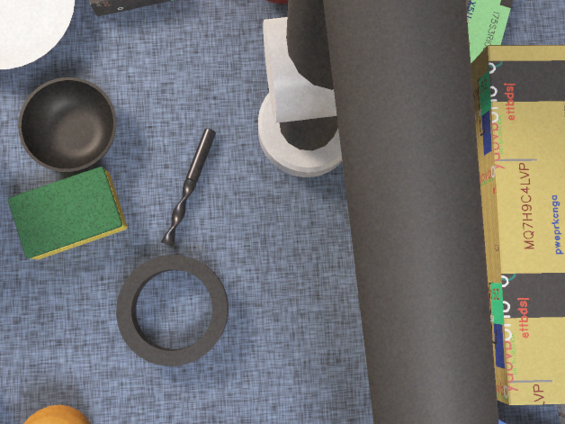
By my estimate, the bowl located at (67, 124) is 25.6 inches from the camera.
By my estimate, the sponge located at (67, 213) is 24.1 inches from the camera.
By my estimate, point (79, 241) is 24.3 inches from the camera.
By my estimate, point (371, 420) is 24.7 inches from the camera.
By my estimate, point (55, 13) is 26.0 inches from the camera.
By my estimate, point (471, 12) is 26.5 inches from the camera.
The distance from the camera to point (271, 49) is 17.2 inches.
Point (130, 319) appears at a camera distance of 23.9 inches.
